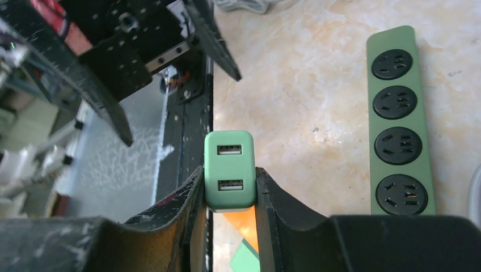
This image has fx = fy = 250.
Which way the plug seen at (229, 162) moves to reach the green power strip seen at (401, 177), left or right in the image: right.
Pushing the plug seen at (229, 162) to the green power strip seen at (401, 177) moves it, in depth from the camera, farther
